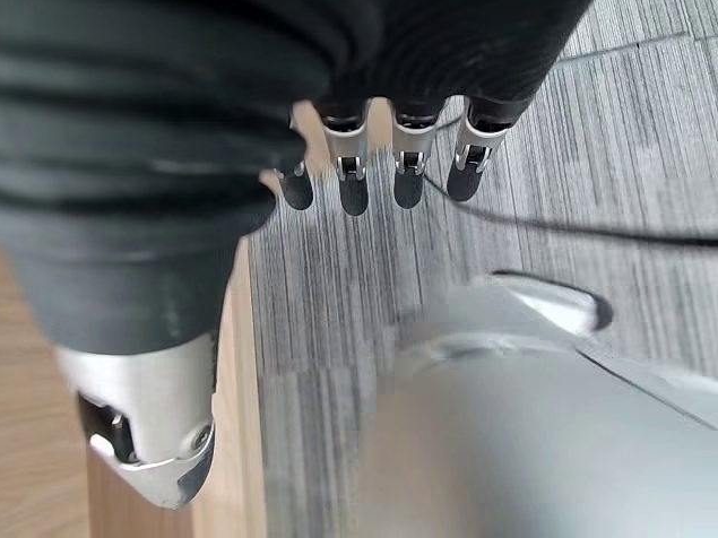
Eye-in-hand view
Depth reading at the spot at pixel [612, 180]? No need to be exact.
61 centimeters
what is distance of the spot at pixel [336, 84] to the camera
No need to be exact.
7 centimeters
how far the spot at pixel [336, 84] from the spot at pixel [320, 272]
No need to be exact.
62 centimeters
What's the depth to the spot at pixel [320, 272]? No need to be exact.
69 centimeters
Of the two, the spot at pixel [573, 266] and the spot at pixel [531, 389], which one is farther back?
the spot at pixel [573, 266]
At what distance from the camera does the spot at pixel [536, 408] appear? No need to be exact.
14 centimeters
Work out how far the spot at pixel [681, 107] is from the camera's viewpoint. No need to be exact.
60 centimeters
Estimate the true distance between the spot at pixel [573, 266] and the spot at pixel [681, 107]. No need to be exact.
30 centimeters
